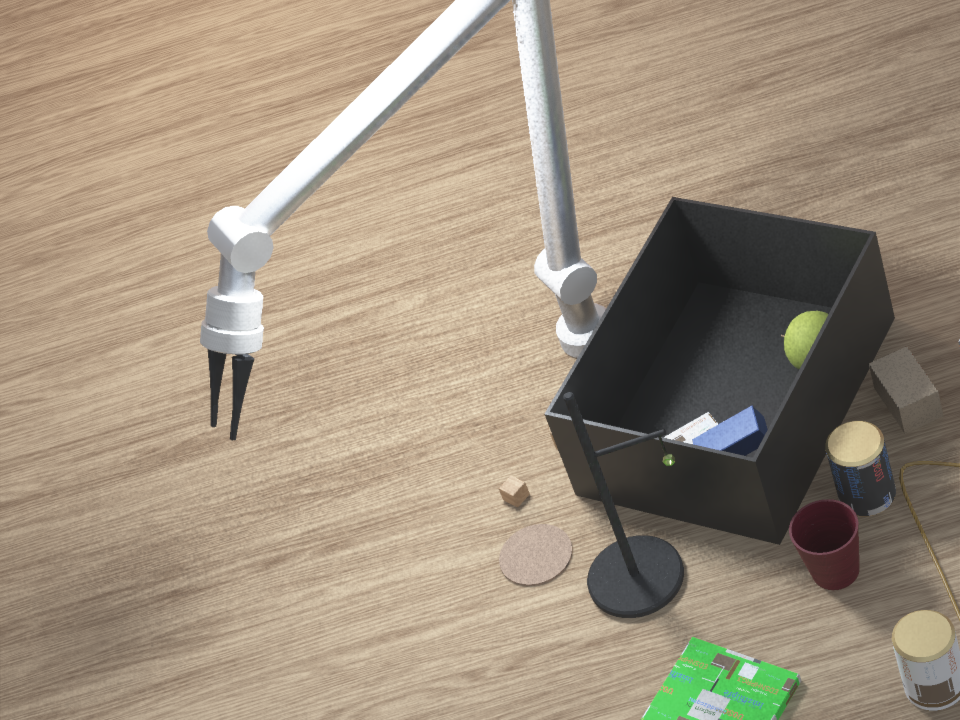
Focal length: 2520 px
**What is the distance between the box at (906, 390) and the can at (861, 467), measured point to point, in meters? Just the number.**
0.18

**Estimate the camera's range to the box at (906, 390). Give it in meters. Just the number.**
3.27

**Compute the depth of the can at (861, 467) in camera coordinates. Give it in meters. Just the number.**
3.14

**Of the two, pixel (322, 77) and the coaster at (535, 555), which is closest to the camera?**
coaster at (535, 555)

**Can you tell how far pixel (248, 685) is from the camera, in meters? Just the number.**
3.30

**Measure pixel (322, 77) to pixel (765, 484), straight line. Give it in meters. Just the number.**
1.29

